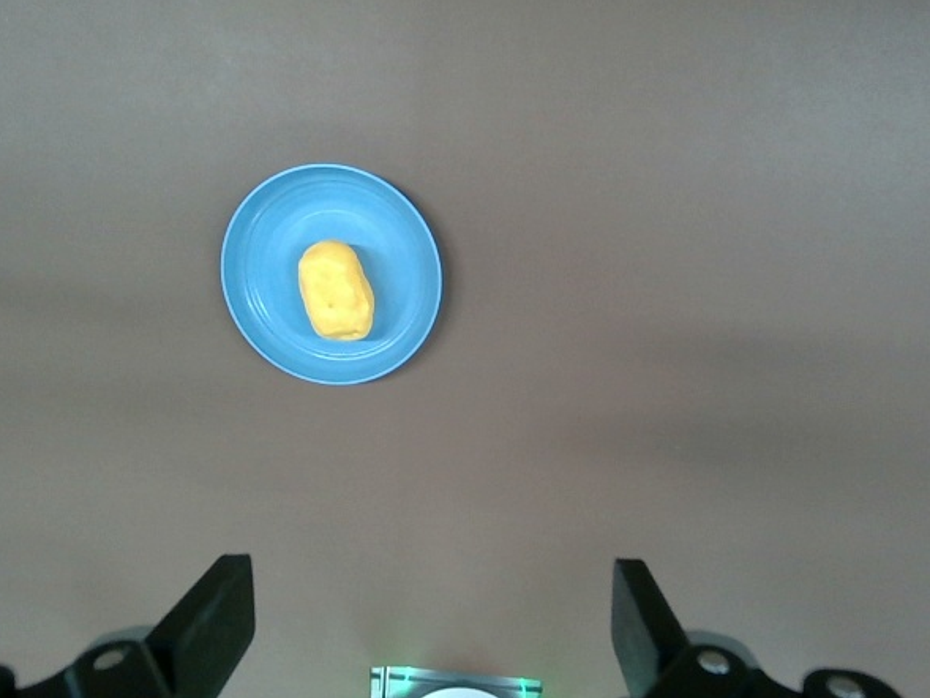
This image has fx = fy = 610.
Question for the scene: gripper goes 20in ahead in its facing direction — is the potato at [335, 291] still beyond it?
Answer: No
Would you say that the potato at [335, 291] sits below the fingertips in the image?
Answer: No.
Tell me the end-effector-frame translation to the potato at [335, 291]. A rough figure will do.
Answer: Go 11cm left, 7cm up and 37cm forward.
